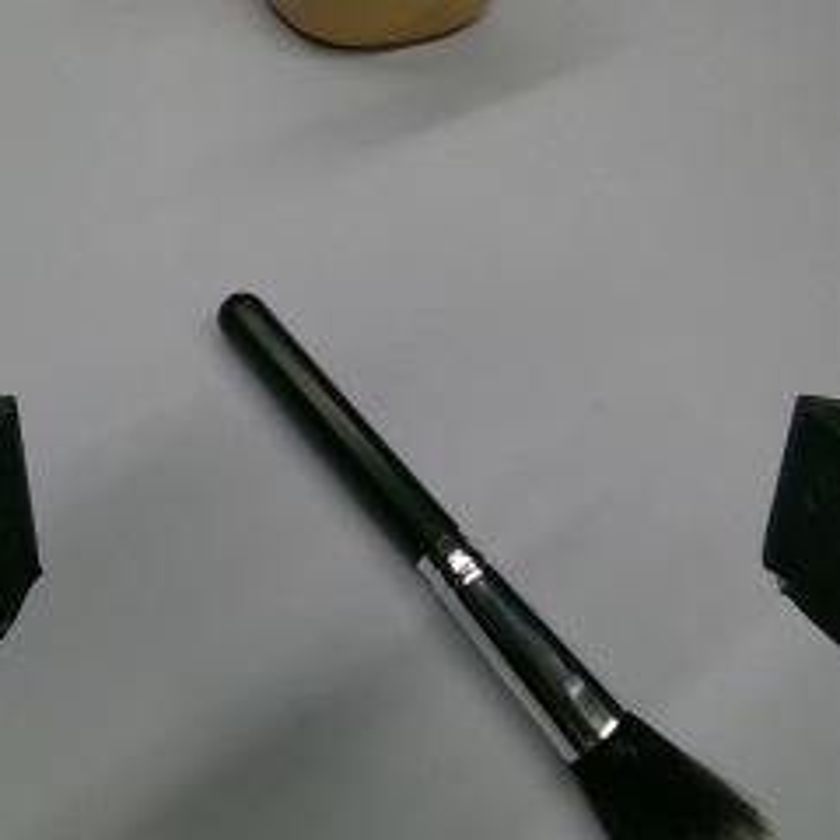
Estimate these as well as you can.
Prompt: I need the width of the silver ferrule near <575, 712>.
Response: Approx. 13 millimeters.

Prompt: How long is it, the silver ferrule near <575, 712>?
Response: Approx. 45 millimeters.

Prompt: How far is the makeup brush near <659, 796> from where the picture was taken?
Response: Approx. 131 millimeters.

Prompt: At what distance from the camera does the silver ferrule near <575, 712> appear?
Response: Approx. 138 millimeters.

